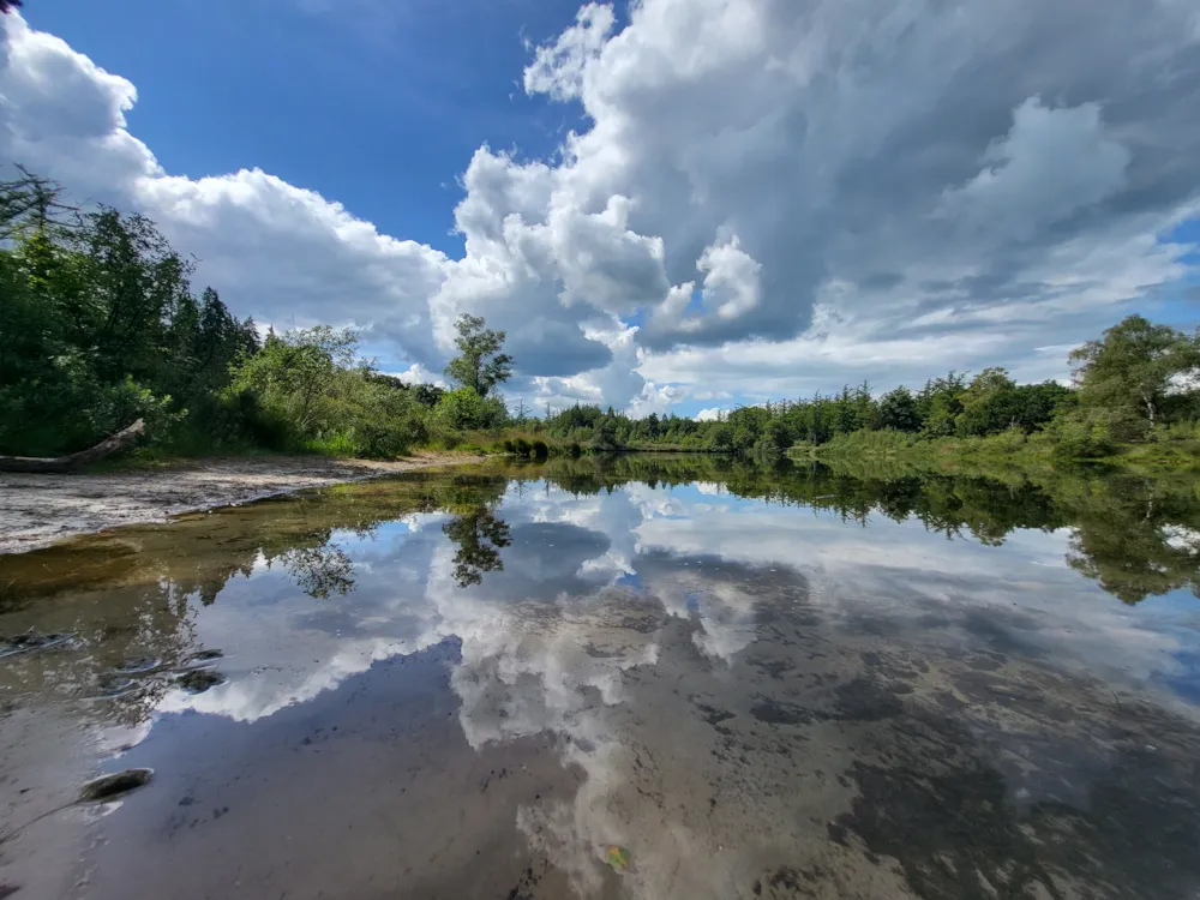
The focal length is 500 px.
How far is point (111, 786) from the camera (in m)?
2.534
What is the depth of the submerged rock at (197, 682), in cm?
362.7
